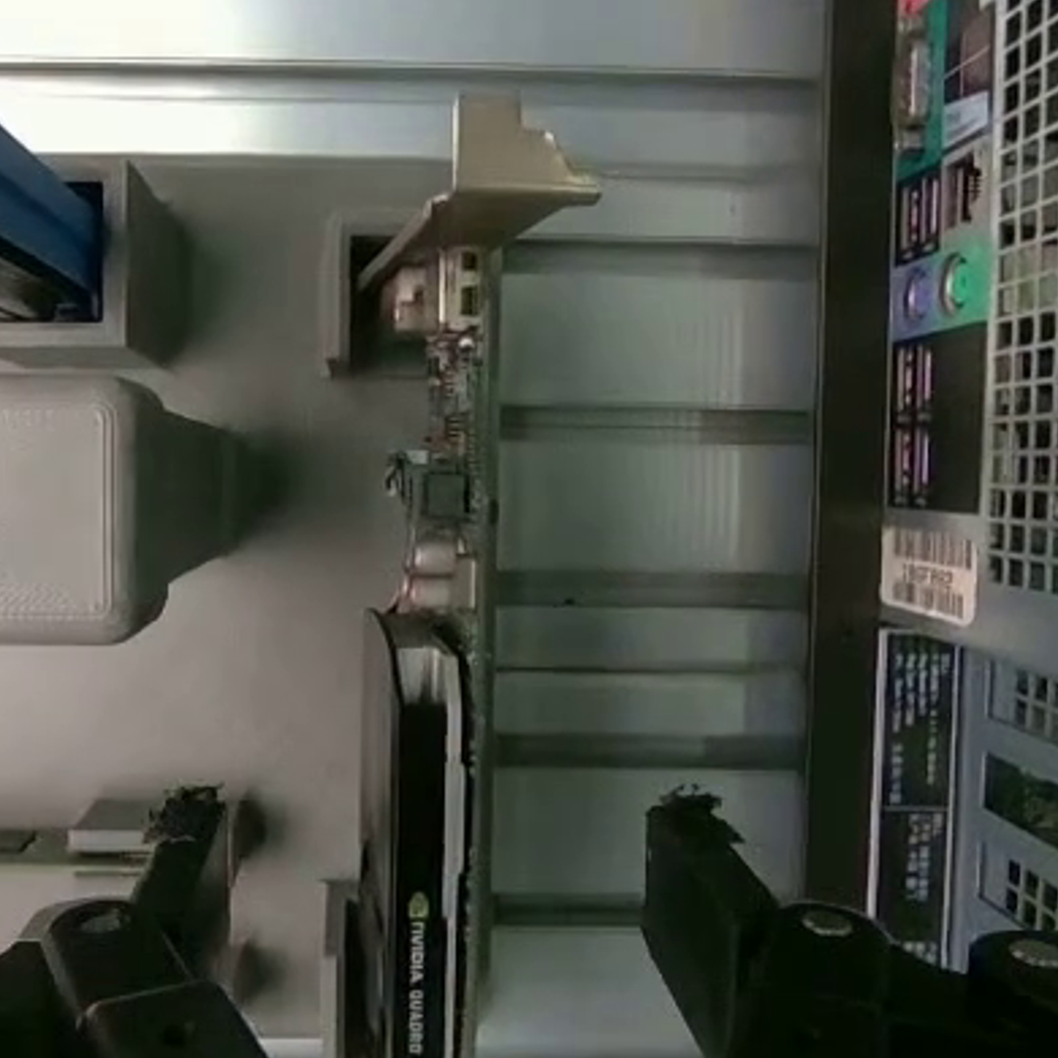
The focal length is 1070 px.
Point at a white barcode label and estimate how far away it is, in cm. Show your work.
Position in the image: (926, 562)
Edge pixels: (929, 530), (929, 614)
Apparent size = 614 − 530 = 84 px
True size ≈ 1.8 cm
Depth = focal length × true size ÷ apparent size = 1070 × 1.8 ÷ 84 = 22.9 cm
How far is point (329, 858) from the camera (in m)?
0.258
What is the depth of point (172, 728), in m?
0.256
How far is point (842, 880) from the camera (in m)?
0.246
